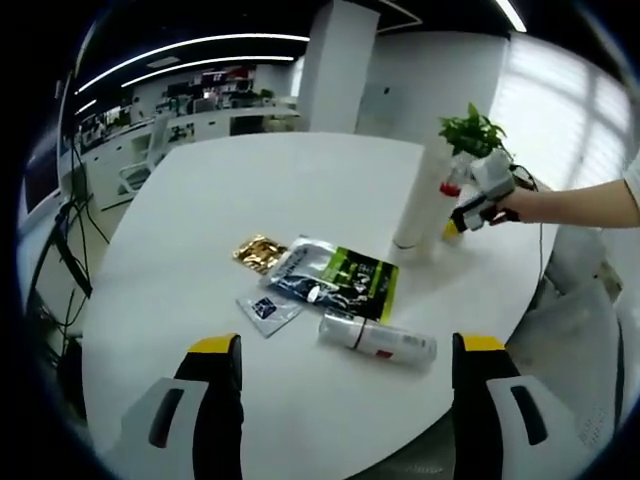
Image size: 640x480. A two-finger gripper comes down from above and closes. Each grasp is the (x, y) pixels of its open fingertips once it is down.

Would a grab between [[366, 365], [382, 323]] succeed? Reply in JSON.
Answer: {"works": true}

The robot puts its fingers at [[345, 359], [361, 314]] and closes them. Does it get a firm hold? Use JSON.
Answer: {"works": true}

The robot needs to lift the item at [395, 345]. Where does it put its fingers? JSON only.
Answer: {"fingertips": [[357, 365], [367, 316]]}

